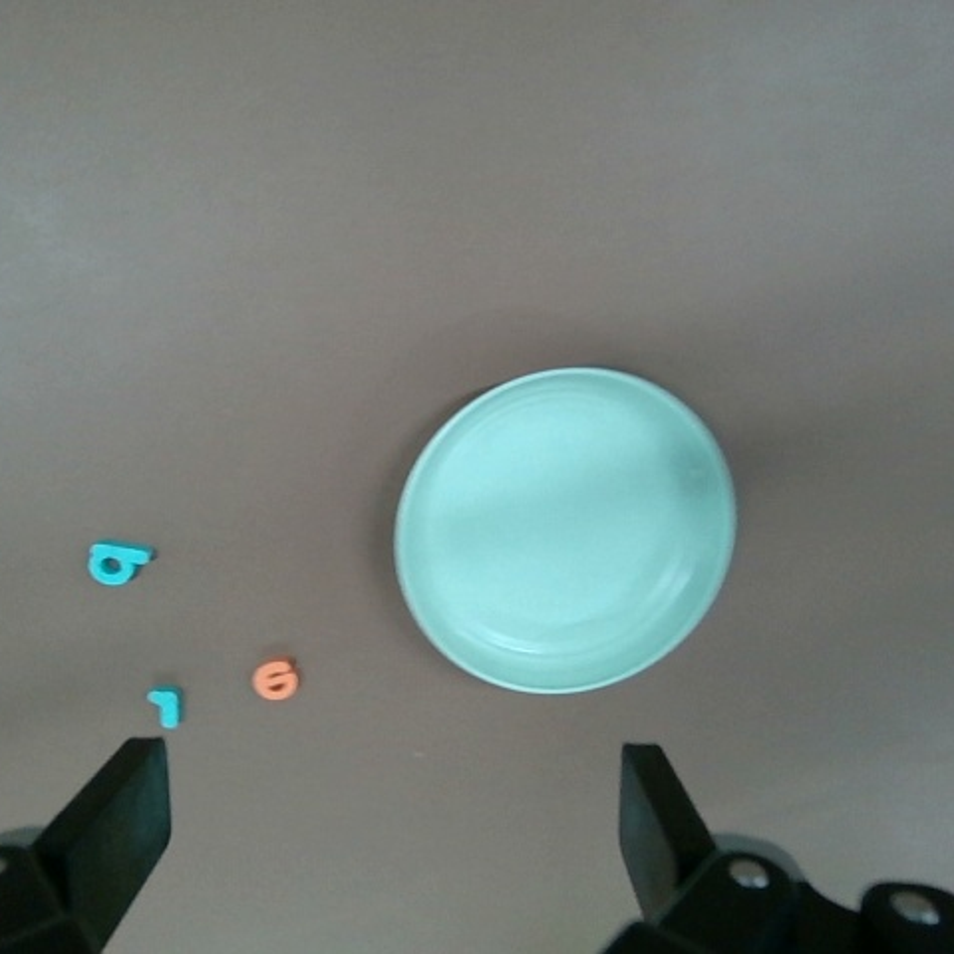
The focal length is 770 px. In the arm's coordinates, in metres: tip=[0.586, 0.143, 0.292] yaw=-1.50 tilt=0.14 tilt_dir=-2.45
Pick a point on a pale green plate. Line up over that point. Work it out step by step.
Pale green plate: pixel (567, 529)
Where the gripper would land: (387, 468)
Offset right in the picture: about 0.107 m
Offset up in the picture: about -0.041 m
Picture right, in the arm's axes = (cos(yaw), sin(yaw)) = (cos(-1.50), sin(-1.50)) = (0.071, -0.997)
Picture up, in the arm's axes = (-sin(yaw), cos(yaw)) = (0.997, 0.071)
Move = offset right * picture right + offset up * picture up = 0.107 * (0.071, -0.997) + (-0.041) * (0.997, 0.071) = (-0.033, -0.110) m
New position = tip + move = (0.586, 0.143) + (-0.033, -0.110) = (0.553, 0.033) m
Length of the move = sqrt((-0.033)^2 + (-0.110)^2) = 0.115 m
Lined up before moving (within 0.02 m)? 0.115 >= 0.02, so no
